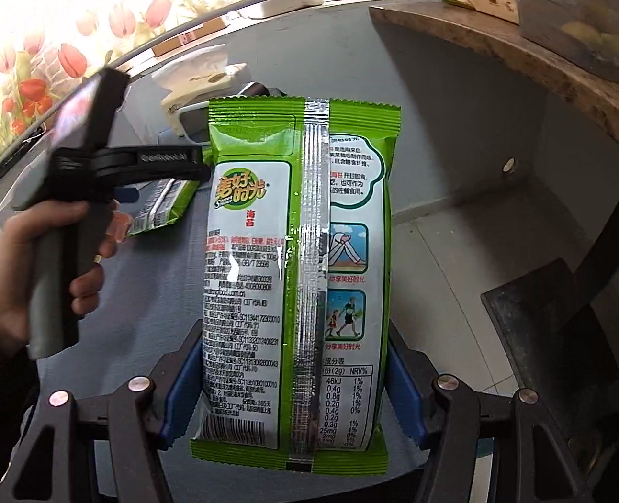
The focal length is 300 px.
Which is the more faraway one, point <428, 85> or point <242, 312>?
=> Point <428, 85>.
Report the depth value at point <267, 295>.
=> 9.2 centimeters.
Camera distance of point <397, 219>?
=> 97.1 centimeters.
Find the depth of point <202, 449>.
=> 8.5 centimeters.
Range to point <183, 67>?
=> 36.4 centimeters.
Tell me the distance between the camera and point <420, 211>.
=> 97.0 centimeters.
If you stretched a string from point <202, 449> straight to point <397, 219>, how long would it be?
=> 96.6 centimeters.
